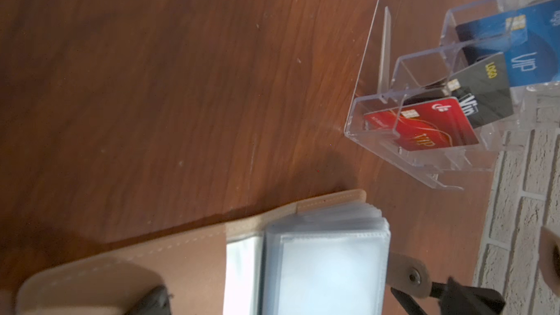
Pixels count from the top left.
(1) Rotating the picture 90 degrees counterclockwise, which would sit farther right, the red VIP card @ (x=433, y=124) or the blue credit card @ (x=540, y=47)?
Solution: The red VIP card
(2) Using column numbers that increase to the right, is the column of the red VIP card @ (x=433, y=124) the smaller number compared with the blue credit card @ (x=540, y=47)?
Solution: Yes
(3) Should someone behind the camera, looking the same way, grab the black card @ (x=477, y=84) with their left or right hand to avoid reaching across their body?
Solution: Right
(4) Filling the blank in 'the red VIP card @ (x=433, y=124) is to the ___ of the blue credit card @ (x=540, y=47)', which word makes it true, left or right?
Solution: Left
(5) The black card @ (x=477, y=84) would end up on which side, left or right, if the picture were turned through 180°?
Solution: Left
